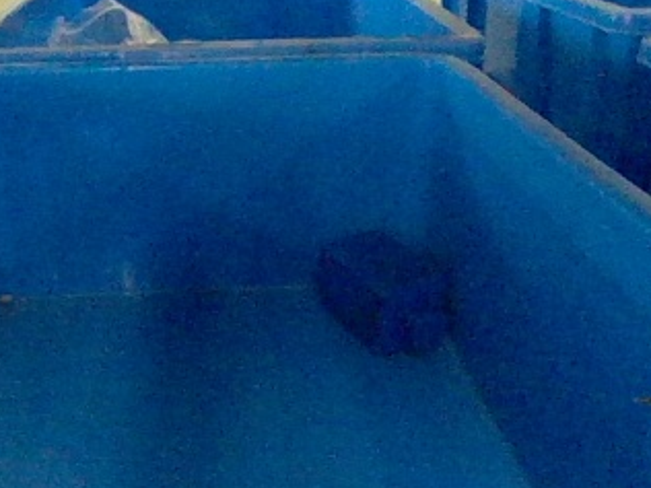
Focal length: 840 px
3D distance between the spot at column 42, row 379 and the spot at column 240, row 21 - 24.0 inches
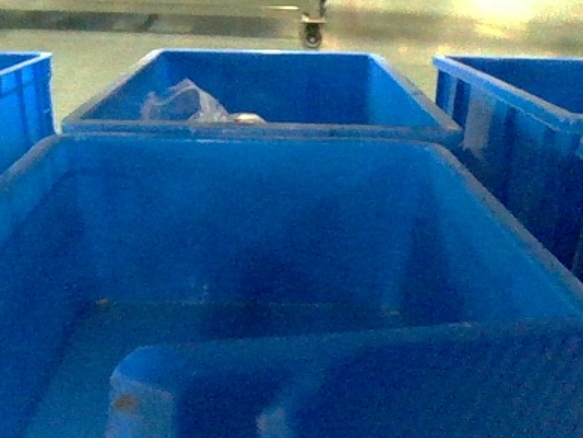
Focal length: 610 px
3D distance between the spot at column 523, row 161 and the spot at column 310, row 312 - 11.3 inches
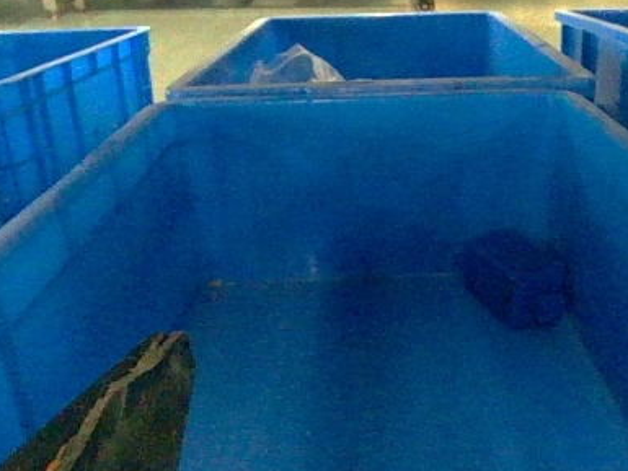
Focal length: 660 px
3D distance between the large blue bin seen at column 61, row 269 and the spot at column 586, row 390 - 12.4 inches
